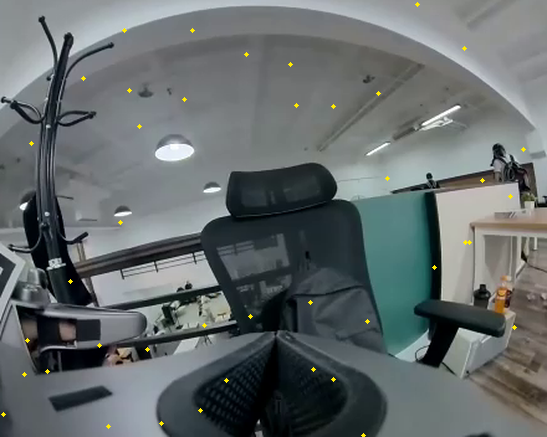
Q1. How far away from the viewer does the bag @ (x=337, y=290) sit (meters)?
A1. The distance between the lens and the bag @ (x=337, y=290) is 0.401m.

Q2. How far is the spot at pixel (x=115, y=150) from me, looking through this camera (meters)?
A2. The depth of the spot at pixel (x=115, y=150) is 3.176m.

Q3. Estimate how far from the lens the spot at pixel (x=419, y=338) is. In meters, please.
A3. The distance between the camera and the spot at pixel (x=419, y=338) comes out to 0.809m.

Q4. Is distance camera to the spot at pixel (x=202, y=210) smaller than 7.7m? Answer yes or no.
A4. Yes

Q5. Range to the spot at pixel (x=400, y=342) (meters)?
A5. The photo places the spot at pixel (x=400, y=342) at a depth of 0.757m.

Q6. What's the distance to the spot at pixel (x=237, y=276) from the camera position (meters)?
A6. The spot at pixel (x=237, y=276) sits 0.480m from the camera.

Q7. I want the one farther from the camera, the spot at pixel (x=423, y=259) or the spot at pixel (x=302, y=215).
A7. Of the spot at pixel (x=423, y=259) and the spot at pixel (x=302, y=215), the more distant from the viewpoint is the spot at pixel (x=423, y=259).

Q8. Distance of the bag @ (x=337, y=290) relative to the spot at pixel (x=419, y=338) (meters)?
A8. In the real scene, the spot at pixel (x=419, y=338) and the bag @ (x=337, y=290) are separated by 0.984m, point to point.

